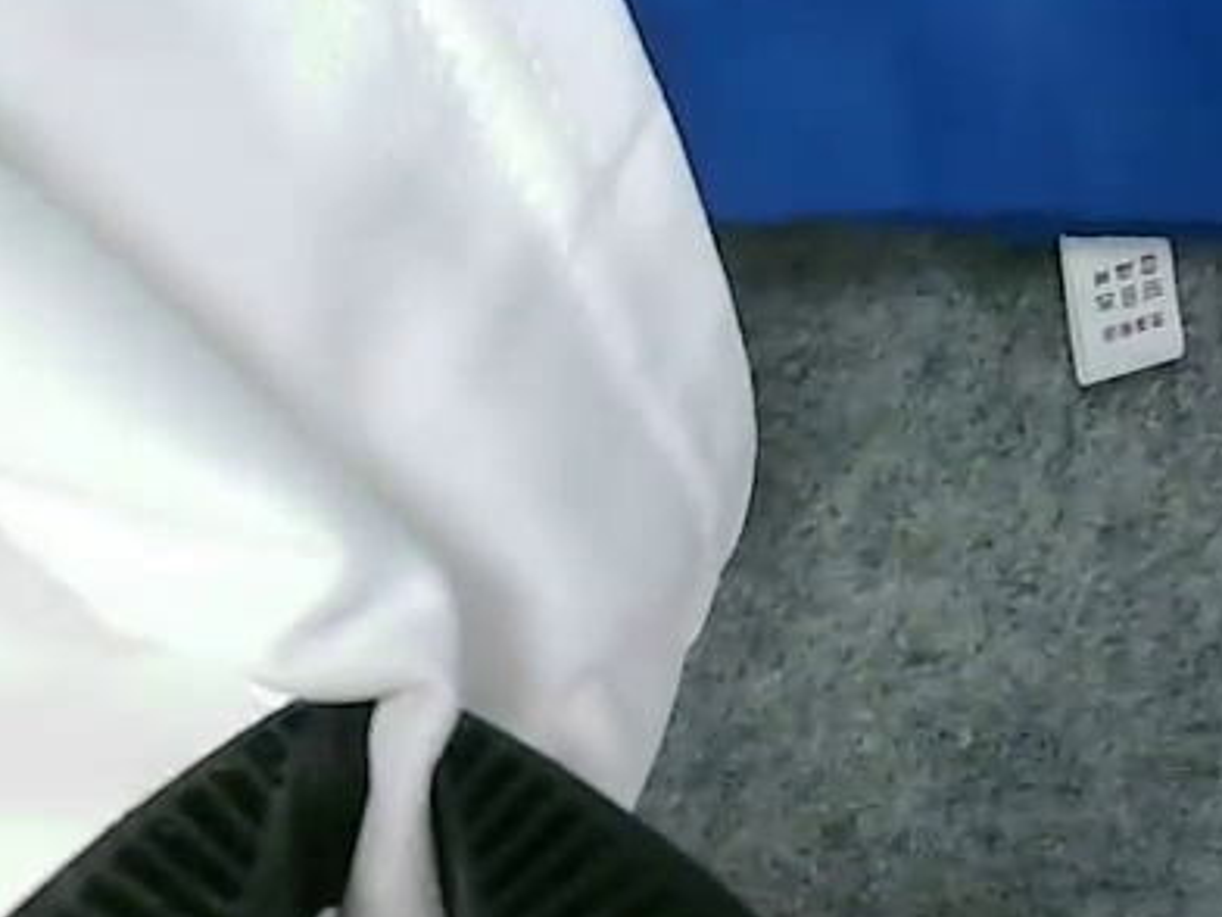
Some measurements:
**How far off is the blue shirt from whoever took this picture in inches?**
6.0 inches

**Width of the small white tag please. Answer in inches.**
0.5 inches

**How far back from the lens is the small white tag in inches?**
6.9 inches

